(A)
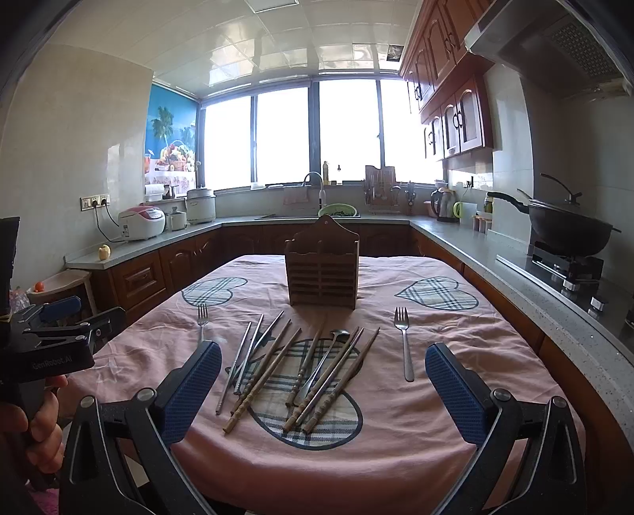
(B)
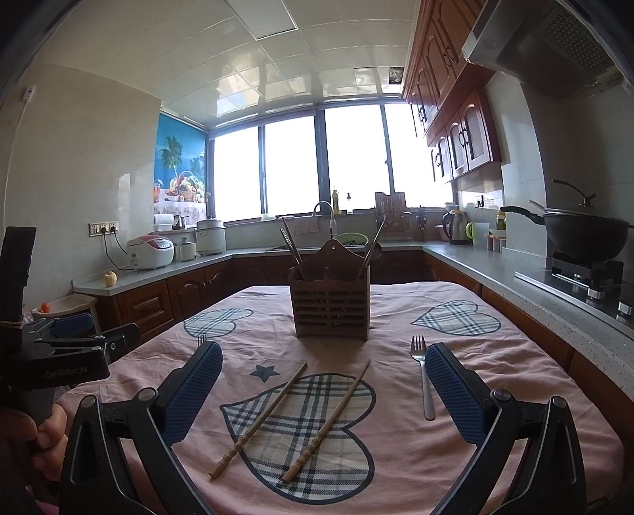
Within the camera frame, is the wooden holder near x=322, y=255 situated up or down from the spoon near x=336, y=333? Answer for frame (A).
up

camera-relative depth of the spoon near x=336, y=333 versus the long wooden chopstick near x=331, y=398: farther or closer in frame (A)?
farther

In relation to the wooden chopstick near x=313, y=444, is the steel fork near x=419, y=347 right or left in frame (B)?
right

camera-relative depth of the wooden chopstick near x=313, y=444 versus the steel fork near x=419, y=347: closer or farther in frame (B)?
closer

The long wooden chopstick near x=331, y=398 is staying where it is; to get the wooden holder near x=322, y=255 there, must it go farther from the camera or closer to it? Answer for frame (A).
closer

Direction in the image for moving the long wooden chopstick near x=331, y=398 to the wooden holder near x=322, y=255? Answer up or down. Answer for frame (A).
up

